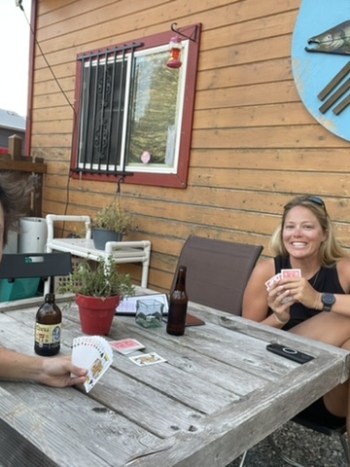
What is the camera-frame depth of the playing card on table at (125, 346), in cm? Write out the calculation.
Edge pixels: (112, 349), (143, 344)
Actual size across the line of sight ≈ 9.9 cm
Apparent size = √((143 - 112)² + (349 - 344)²) = 31 px
Focal length ≈ 400 px
Depth = focal length · actual size / apparent size = 400 · 9.9 / 31 = 127.7 cm
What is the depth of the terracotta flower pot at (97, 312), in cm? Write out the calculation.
Edge pixels: (75, 301), (120, 301)
Actual size across the line of sight ≈ 14.7 cm
Apparent size = 120 - 75 = 45 px
Depth = focal length · actual size / apparent size = 400 · 14.7 / 45 = 130.7 cm
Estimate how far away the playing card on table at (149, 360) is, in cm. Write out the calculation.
Edge pixels: (131, 361), (163, 357)
Actual size across the line of sight ≈ 9.7 cm
Apparent size = √((163 - 131)² + (361 - 357)²) = 32 px
Depth = focal length · actual size / apparent size = 400 · 9.7 / 32 = 121.2 cm
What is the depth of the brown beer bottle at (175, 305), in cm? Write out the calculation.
Edge pixels: (182, 265), (175, 336)
Actual size across the line of sight ≈ 25.6 cm
Apparent size = √((182 - 175)² + (336 - 265)²) = 71 px
Depth = focal length · actual size / apparent size = 400 · 25.6 / 71 = 144.2 cm
